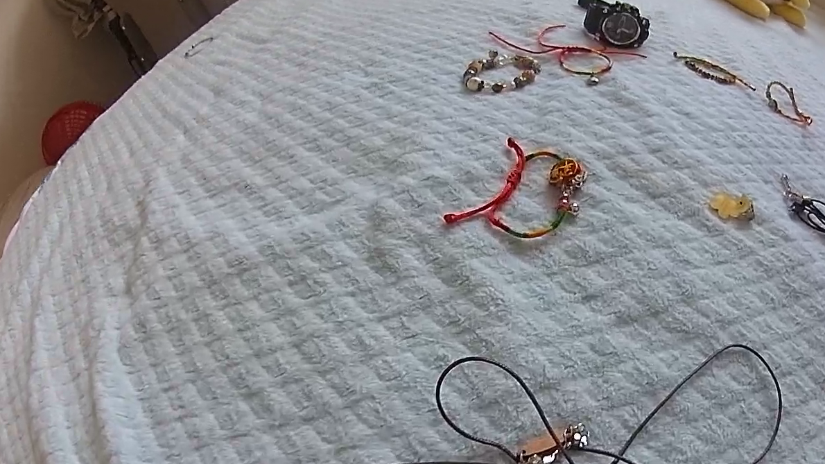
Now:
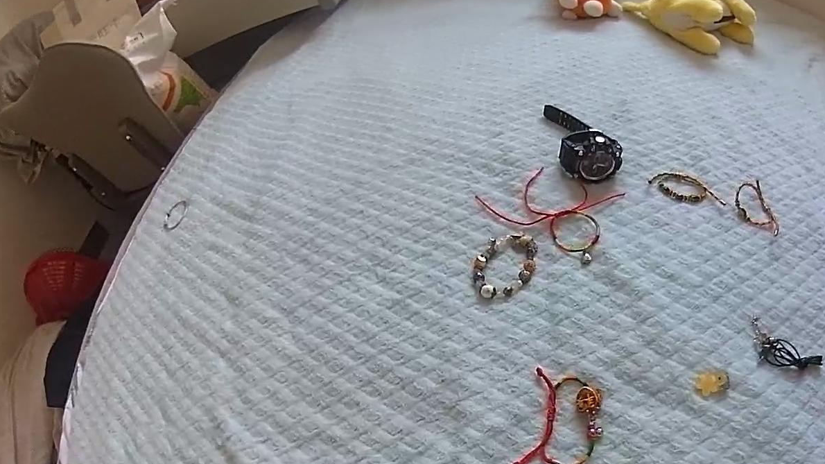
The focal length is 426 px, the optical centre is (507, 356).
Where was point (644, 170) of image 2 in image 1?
[671, 51]
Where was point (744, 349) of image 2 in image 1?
[772, 196]
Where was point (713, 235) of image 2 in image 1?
[739, 106]
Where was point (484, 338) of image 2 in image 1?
[456, 114]
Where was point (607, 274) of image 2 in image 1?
[614, 93]
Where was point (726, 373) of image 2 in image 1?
[750, 203]
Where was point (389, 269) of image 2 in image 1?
[379, 67]
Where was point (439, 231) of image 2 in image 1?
[443, 48]
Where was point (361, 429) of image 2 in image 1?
[283, 178]
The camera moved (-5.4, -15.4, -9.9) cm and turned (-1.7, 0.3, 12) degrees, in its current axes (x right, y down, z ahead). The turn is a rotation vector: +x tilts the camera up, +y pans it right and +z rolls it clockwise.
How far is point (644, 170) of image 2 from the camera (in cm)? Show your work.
In image 1: (671, 51)
Lens distortion: too large to triangulate
Depth by eye ≈ 43.3 cm
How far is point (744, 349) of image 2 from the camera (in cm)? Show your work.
In image 1: (772, 196)
Lens distortion: too large to triangulate
Depth by eye ≈ 34.7 cm
